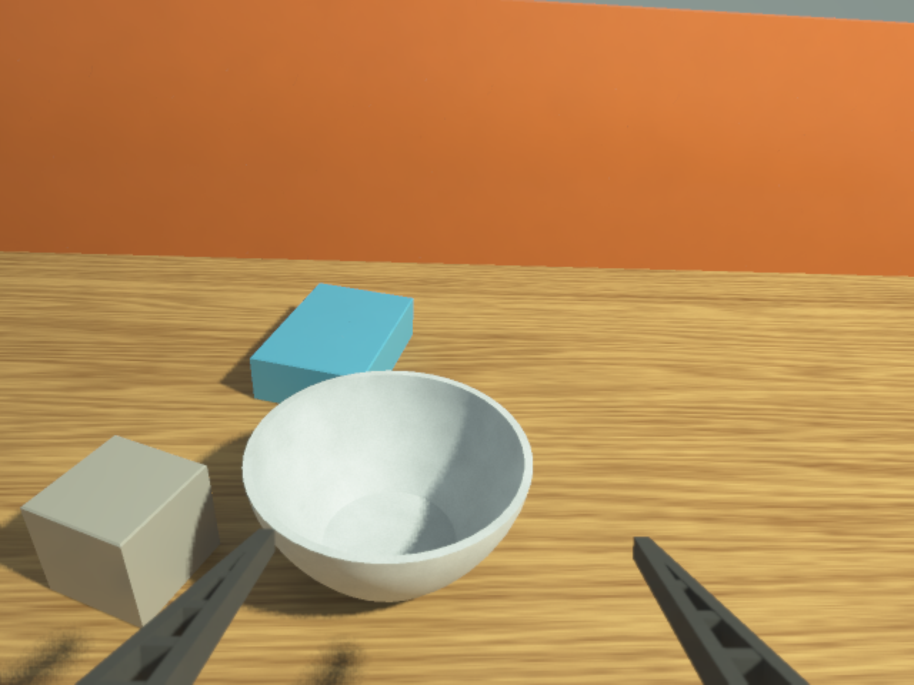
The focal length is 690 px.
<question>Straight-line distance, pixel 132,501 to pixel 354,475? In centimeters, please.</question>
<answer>9.5 cm</answer>
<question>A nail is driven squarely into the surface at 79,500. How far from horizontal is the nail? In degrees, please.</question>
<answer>90 degrees</answer>
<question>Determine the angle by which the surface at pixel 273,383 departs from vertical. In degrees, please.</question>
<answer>0 degrees</answer>
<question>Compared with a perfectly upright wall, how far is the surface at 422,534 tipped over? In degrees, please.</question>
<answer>90 degrees</answer>
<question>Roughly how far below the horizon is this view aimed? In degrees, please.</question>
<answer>31 degrees</answer>
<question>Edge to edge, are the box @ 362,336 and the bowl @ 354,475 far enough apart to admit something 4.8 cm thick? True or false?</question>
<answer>False</answer>
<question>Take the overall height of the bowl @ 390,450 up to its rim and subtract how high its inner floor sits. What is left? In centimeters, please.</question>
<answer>4.8 cm</answer>
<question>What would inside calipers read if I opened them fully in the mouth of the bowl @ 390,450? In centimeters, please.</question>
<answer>10.2 cm</answer>
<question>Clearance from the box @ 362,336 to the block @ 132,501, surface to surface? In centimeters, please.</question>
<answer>8.9 cm</answer>
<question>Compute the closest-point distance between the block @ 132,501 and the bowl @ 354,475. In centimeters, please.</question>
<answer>1.6 cm</answer>
